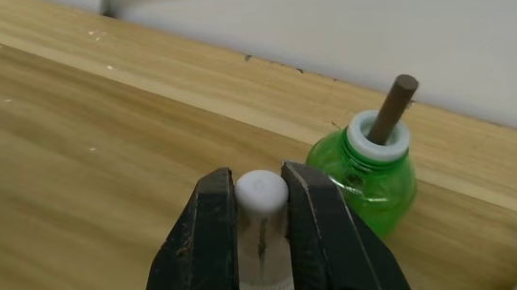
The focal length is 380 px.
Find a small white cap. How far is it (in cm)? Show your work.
Location: (260, 191)
Edges: (258, 169), (265, 217)
Apparent size = sqrt((265 - 258)^2 + (217 - 169)^2) = 49 px
True size: about 1.2 cm
Distance from the camera = focal length * true size / apparent size = 380 * 1.2 / 49 = 9.3 cm
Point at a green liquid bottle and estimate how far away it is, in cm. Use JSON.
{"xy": [373, 175], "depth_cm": 12.6}
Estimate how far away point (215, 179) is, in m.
0.084
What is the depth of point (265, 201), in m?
0.089
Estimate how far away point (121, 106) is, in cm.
20.4
